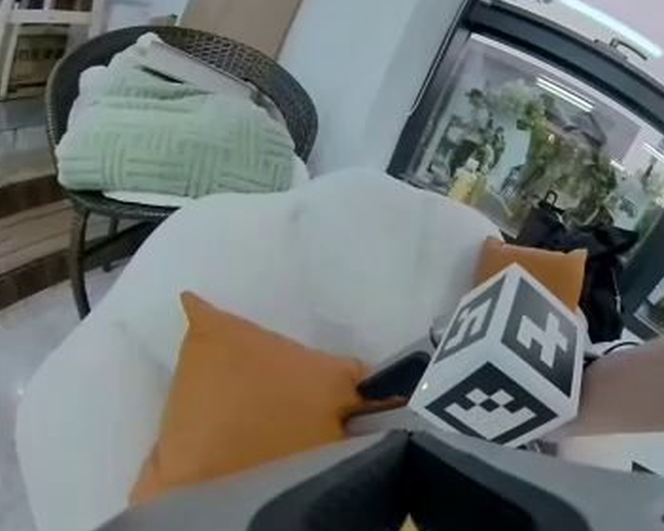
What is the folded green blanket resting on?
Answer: It is resting on a dark woven chair.
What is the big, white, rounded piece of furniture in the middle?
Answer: A white sofa or armchair
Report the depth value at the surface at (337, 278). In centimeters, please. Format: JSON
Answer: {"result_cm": 42.9}
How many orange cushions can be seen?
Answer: There are two orange cushions.
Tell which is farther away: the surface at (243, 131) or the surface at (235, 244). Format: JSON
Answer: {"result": "surface at (243, 131)"}
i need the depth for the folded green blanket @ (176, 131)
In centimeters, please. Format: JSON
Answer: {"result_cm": 39.8}
